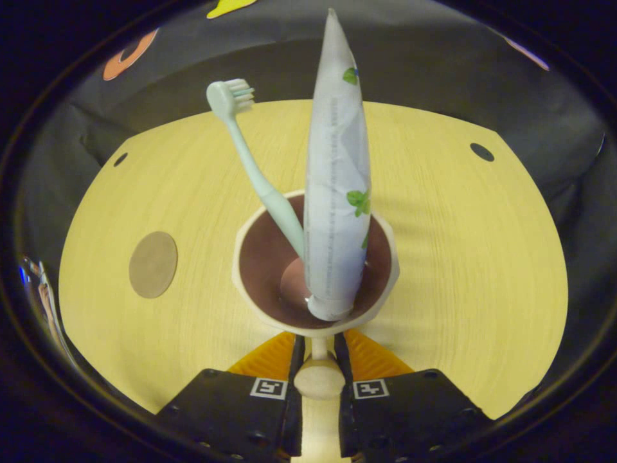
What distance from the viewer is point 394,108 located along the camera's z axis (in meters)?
0.325

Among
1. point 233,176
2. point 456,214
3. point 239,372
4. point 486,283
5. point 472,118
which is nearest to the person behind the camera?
point 239,372

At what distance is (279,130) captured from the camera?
0.294m

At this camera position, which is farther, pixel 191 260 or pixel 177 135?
pixel 177 135

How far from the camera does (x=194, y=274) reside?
0.629 ft

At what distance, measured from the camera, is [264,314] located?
0.262ft

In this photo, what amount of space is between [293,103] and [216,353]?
471mm

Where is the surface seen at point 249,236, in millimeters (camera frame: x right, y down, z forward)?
(-30, 3, 102)

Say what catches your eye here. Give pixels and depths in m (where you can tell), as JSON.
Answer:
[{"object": "toothbrush", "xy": [245, 155]}, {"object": "cup", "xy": [267, 272]}, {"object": "coaster", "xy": [152, 263], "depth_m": 0.200}, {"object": "wooden worktop", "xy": [457, 257], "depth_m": 0.180}]

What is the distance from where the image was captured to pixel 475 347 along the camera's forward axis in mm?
128

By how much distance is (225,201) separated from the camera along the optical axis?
0.759ft

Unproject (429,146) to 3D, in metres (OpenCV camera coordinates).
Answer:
(0.192, -0.160, 0.264)

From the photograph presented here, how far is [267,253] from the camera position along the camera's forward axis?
0.119m

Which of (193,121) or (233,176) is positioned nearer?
(233,176)

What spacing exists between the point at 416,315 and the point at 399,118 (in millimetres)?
370

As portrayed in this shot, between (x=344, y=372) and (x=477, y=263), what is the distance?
20.4cm

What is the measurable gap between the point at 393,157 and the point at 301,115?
19.0 centimetres

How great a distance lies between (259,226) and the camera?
10.7 centimetres
